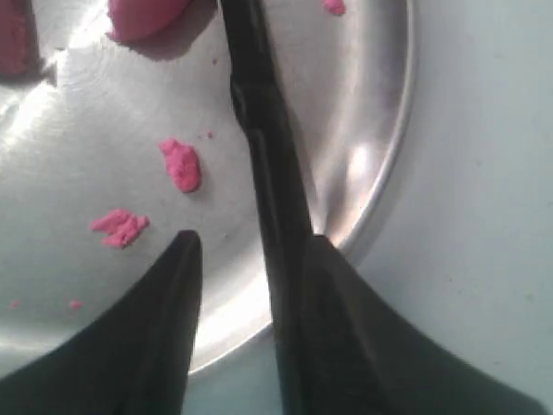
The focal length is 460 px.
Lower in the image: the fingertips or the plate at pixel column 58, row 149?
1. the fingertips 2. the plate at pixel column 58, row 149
1
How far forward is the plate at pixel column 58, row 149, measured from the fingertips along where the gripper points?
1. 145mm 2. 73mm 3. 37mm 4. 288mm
2
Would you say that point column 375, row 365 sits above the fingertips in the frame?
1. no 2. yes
1
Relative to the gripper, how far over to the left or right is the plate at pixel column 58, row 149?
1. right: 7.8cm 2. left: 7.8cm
2
